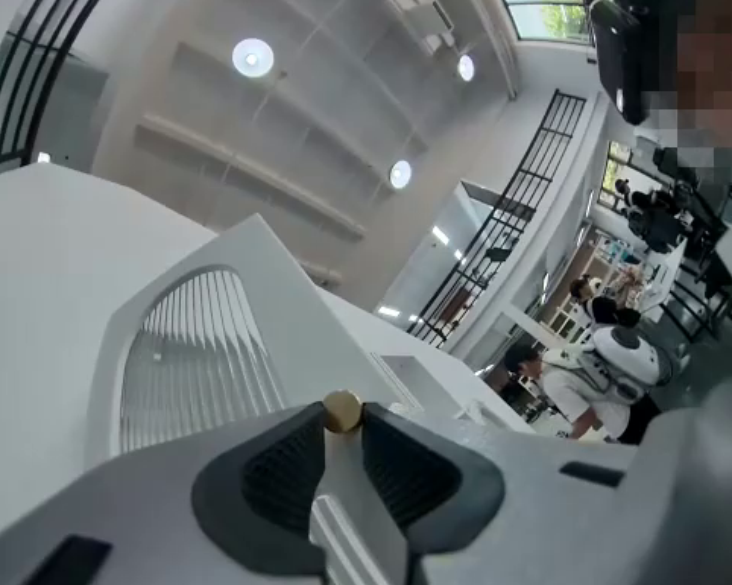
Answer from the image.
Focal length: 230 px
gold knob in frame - True.
